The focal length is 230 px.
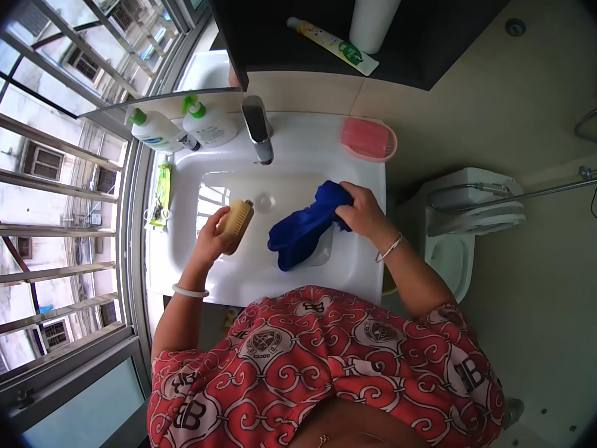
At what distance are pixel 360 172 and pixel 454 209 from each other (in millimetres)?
564

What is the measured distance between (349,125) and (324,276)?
36.2 cm

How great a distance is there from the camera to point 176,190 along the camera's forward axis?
52.9 cm

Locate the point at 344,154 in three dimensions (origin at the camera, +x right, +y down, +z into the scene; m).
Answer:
(0.108, -0.163, 0.512)

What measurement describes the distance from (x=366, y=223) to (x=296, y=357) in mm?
224

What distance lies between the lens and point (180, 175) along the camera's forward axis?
532 mm

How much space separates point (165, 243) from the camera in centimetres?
51.1

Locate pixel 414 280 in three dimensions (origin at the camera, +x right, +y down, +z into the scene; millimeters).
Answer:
(198, 97, 349)

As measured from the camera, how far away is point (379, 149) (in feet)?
1.612

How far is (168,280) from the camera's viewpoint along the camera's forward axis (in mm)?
508

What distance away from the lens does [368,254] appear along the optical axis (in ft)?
1.704

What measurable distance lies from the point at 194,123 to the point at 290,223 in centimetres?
31.0

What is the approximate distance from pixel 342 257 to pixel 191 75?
2.200ft

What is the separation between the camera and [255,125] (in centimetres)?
37.8

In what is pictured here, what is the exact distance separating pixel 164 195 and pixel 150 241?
0.420 ft

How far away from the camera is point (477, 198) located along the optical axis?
0.646 meters

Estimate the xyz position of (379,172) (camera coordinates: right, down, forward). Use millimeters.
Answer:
(192, -121, 514)

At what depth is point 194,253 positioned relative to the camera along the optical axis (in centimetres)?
40.7
